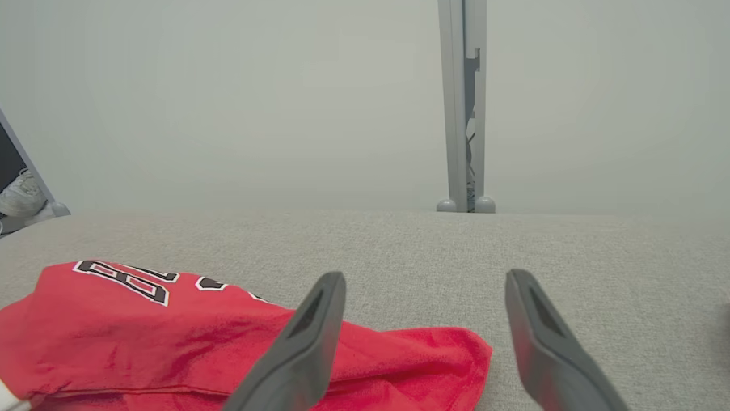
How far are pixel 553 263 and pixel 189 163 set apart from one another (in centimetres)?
79.6

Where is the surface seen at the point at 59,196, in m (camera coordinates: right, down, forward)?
(-0.748, -0.019, 1.080)

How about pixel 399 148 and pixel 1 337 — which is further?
pixel 399 148

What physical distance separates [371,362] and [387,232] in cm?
22.0

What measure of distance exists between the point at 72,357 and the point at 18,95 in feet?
3.186

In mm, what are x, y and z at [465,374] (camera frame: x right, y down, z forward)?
(60, 102, 227)

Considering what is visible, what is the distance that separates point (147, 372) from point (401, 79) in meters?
0.585

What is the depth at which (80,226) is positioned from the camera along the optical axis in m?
0.599

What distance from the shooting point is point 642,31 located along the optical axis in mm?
557

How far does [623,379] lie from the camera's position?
0.222m

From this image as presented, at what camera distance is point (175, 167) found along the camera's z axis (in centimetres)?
93.0

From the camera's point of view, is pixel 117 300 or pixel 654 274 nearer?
pixel 117 300

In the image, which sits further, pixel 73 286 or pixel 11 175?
pixel 11 175

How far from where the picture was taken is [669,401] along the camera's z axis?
20.3cm

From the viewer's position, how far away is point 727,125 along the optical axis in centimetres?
56.7

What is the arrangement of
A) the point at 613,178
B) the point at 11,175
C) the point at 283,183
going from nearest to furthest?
the point at 613,178 → the point at 283,183 → the point at 11,175

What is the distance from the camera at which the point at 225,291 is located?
302mm

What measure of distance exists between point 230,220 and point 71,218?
0.944ft

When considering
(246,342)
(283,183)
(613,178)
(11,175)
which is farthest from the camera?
(11,175)

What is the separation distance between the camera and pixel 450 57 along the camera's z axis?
662mm

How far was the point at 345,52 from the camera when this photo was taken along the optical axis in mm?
706

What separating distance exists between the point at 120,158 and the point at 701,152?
3.760 ft

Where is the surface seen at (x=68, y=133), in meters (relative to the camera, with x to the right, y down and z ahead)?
(-0.643, -0.152, 0.967)
